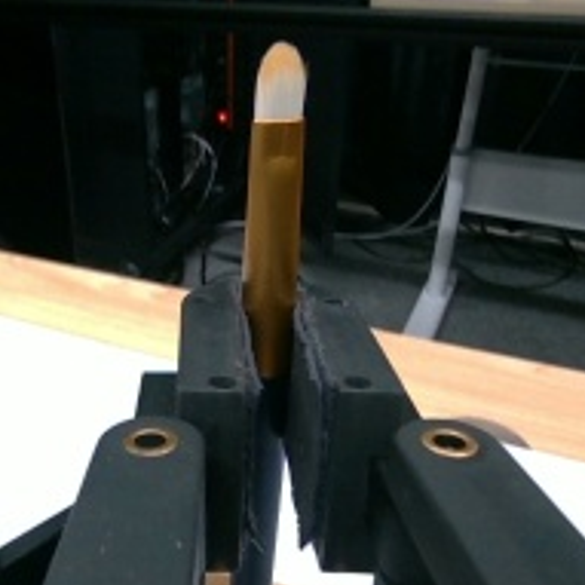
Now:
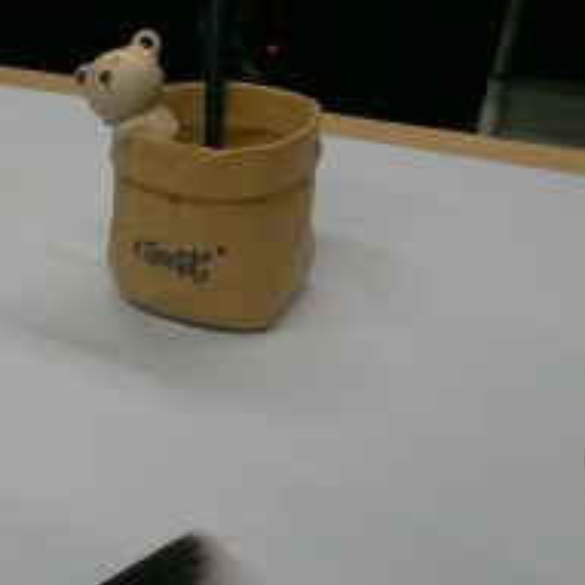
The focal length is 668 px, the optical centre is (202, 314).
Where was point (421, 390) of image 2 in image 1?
out of view
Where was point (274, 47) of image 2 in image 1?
[225, 117]
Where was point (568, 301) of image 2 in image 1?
out of view
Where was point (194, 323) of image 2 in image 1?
out of view
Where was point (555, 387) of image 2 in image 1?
out of view
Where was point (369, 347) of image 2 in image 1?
out of view
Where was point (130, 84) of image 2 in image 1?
out of view
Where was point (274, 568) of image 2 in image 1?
out of view
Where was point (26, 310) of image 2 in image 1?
out of view
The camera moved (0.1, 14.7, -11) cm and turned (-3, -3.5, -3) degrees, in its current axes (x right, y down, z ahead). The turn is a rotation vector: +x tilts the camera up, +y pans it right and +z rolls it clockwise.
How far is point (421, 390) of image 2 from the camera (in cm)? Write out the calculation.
In image 1: out of view, so can't triangulate
Depth by eye ≈ 23.1 cm
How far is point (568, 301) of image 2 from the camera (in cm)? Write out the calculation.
In image 1: out of view, so can't triangulate
Depth by eye ≈ 27.1 cm
